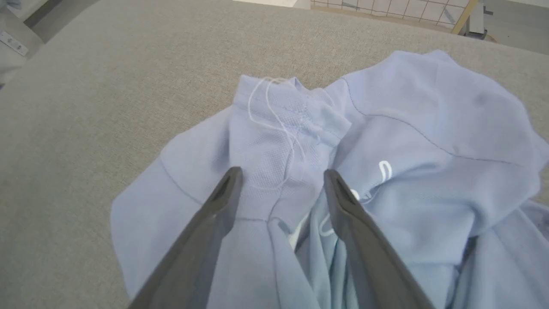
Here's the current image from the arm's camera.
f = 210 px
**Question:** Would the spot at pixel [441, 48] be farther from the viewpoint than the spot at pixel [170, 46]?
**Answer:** no

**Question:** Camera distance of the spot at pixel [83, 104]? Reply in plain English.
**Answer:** It's 0.247 m away.

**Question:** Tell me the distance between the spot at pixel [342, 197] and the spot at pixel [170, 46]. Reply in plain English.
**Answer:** About 0.290 m apart.

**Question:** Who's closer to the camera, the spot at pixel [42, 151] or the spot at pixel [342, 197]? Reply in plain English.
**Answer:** Should be the spot at pixel [342, 197].

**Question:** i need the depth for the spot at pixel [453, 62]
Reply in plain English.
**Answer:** Somewhere near 0.187 m.

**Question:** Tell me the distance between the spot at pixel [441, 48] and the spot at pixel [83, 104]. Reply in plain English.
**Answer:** roughly 0.409 m

